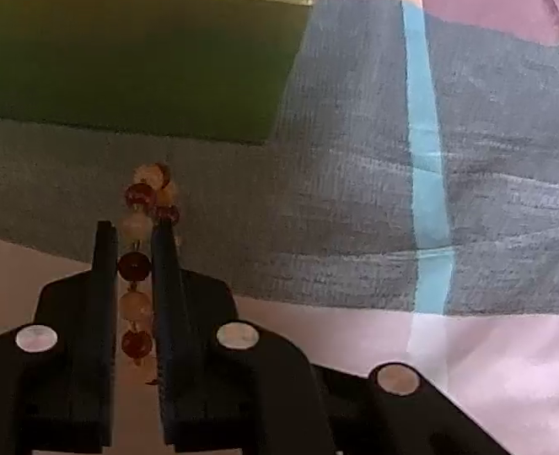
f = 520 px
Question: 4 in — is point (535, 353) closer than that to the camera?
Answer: Nope.

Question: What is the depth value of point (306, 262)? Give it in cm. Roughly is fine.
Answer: 18

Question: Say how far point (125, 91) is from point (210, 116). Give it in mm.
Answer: 32

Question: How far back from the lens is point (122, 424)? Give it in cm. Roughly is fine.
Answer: 15

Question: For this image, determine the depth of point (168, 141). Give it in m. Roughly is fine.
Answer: 0.19

